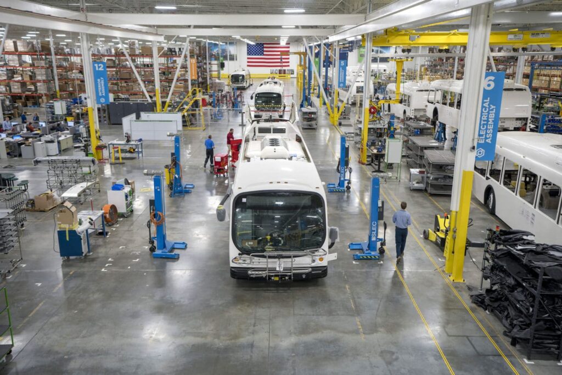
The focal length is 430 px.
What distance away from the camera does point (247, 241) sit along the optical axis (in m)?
8.97

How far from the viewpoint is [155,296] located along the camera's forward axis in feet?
30.2

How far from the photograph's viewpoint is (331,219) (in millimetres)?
13500

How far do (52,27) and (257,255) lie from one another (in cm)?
1178

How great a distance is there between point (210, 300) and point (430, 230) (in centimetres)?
661

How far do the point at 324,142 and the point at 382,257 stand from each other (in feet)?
49.1

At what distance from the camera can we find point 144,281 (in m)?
9.80

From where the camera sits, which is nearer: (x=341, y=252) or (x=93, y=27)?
(x=341, y=252)

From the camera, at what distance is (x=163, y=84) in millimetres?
39875

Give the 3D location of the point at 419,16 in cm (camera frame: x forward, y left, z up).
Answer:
(1145, -367, 454)

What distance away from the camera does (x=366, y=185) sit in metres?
17.0

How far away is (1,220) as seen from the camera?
10.5 metres

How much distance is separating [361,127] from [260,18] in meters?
7.64

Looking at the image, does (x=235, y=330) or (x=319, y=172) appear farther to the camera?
(x=319, y=172)

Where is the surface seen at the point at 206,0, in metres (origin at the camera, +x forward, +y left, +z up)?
(23.11, 3.99, 10.05)

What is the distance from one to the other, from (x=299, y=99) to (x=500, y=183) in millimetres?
32388

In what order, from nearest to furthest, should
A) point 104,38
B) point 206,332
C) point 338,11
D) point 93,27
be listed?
point 206,332 < point 93,27 < point 338,11 < point 104,38

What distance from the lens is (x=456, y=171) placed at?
9531 mm

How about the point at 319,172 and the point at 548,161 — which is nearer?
the point at 548,161

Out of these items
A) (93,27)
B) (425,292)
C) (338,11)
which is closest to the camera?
(425,292)

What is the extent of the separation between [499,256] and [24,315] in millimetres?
9262

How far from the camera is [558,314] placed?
7.14 metres

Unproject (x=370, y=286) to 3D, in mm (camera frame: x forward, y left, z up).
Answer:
(9633, -2008, -2211)
